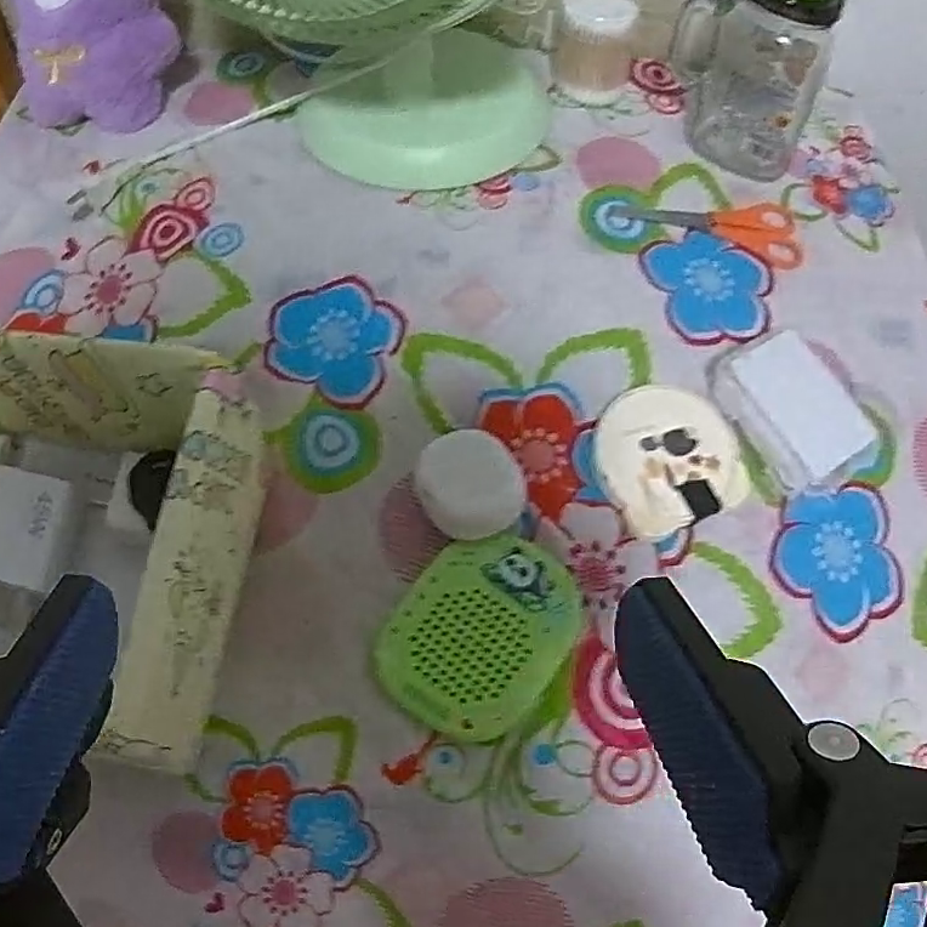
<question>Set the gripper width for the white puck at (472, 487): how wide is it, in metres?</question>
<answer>Somewhere near 0.046 metres.</answer>
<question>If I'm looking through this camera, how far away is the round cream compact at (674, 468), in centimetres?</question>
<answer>The camera is 33.4 centimetres from the round cream compact at (674, 468).</answer>
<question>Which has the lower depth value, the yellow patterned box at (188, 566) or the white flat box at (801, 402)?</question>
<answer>It looks like the yellow patterned box is nearer.</answer>
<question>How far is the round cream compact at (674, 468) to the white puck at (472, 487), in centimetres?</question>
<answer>Somewhere around 10.1 centimetres.</answer>
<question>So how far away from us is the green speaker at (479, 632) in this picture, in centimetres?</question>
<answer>Estimated at 30.4 centimetres.</answer>
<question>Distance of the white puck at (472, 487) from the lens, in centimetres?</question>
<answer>Roughly 32.4 centimetres from the viewpoint.</answer>
